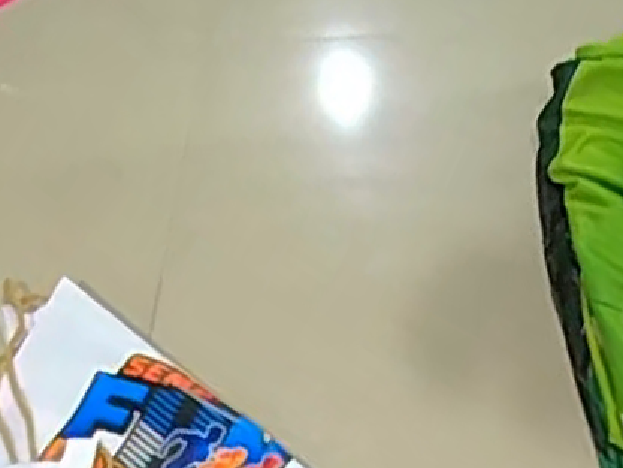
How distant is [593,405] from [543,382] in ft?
0.180

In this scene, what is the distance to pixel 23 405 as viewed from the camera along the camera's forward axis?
782mm

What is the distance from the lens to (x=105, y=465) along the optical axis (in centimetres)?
74.5

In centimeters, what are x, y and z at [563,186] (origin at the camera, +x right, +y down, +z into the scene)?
(20.0, -3.8, 83.2)

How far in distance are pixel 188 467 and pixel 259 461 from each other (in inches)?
1.96

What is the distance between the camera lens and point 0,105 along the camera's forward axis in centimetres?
110.9

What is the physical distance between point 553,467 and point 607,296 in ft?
0.407

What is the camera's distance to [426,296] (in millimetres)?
925

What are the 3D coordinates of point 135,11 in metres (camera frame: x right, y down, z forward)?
(-0.196, -0.248, 1.164)

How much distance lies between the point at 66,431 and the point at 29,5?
537 mm

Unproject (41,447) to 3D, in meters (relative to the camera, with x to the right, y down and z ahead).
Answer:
(-0.192, 0.151, 0.764)

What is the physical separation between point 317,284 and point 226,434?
20.9 centimetres

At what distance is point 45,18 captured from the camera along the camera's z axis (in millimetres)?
1130

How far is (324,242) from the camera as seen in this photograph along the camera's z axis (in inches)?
37.91

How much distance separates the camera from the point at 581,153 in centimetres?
84.0

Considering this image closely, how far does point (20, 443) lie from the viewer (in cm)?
76.4

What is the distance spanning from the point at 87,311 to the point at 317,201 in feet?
0.866

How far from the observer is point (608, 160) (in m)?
0.832
